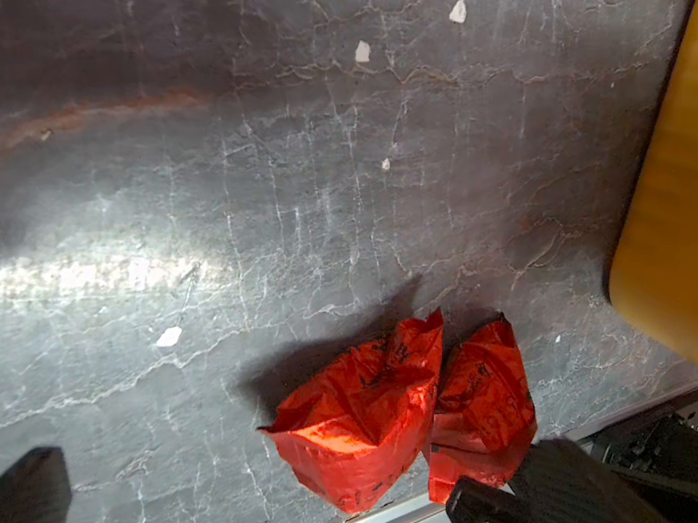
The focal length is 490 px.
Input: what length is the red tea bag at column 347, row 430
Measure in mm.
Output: 69mm
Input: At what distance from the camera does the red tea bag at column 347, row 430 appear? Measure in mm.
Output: 178mm
